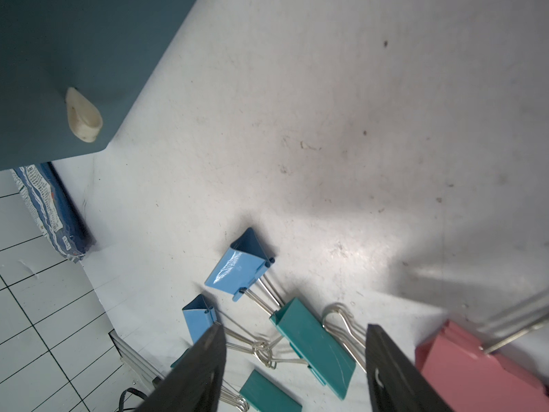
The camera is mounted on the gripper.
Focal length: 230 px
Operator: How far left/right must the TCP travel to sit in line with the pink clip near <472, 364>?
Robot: right 66 mm
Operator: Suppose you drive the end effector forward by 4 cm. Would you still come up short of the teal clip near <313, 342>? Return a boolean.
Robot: false
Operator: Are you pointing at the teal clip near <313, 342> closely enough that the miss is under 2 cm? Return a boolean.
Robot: false
